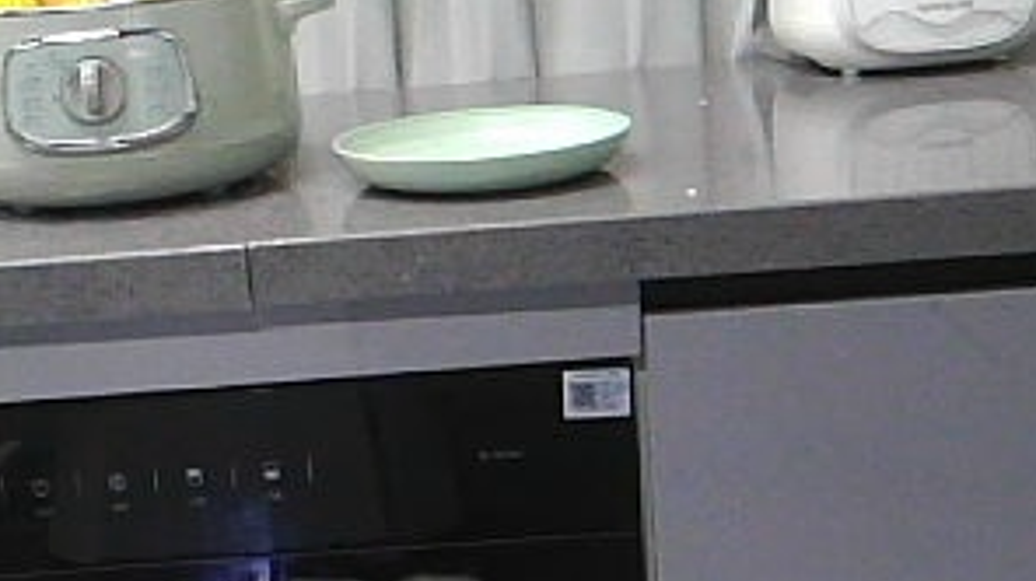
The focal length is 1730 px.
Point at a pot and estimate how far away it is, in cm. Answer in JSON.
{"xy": [131, 99], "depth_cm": 109.6}
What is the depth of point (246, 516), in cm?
108.0
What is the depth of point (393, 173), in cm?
109.9
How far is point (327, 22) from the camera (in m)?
1.646
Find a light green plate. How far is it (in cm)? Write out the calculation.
Position in the image: (481, 162)
Endpoints: (341, 158), (621, 141)
Size in the image = sqrt((621 - 341)**2 + (158 - 141)**2) = 281 px
True size ~ 17.9 cm
Depth = focal length * true size / size in the image = 1730 * 17.9 / 281 = 110.2 cm
